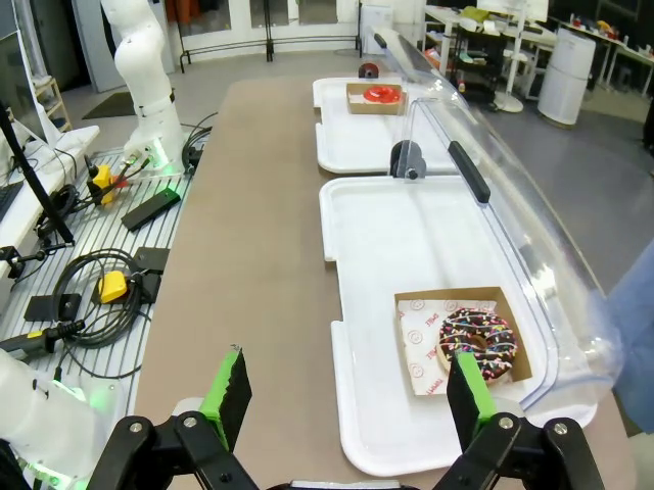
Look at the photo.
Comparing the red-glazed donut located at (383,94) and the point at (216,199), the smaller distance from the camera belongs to the point at (216,199).
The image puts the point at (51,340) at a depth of 54.5 centimeters.
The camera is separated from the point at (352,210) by 58.3 centimeters.
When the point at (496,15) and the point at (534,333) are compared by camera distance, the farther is the point at (496,15).
